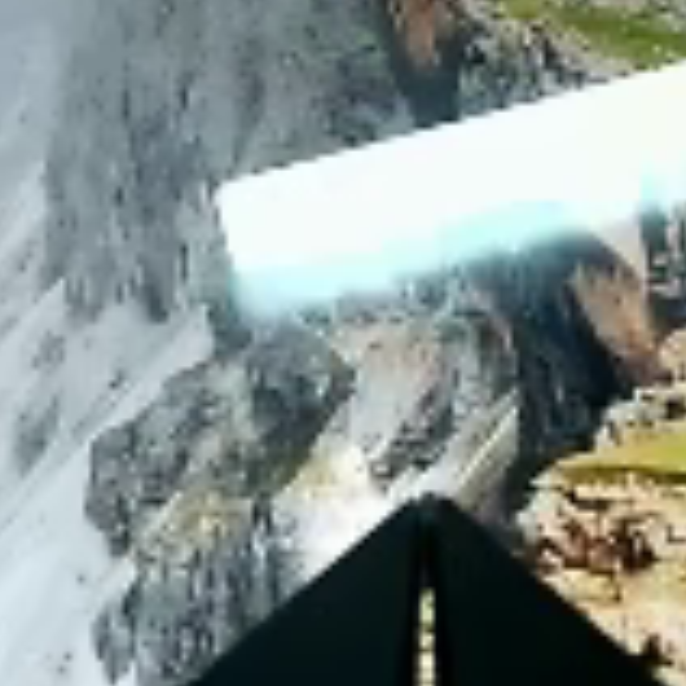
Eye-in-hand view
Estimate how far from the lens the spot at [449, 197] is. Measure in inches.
The depth is 24.3 inches.

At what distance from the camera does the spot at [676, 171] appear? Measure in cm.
The spot at [676, 171] sits about 62.4 centimeters away.

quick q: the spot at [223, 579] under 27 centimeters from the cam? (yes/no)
No.

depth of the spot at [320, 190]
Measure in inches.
I'd estimate 24.3 inches.

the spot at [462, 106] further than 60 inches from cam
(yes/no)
No.

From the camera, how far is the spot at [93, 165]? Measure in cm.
About 61.7 centimeters.

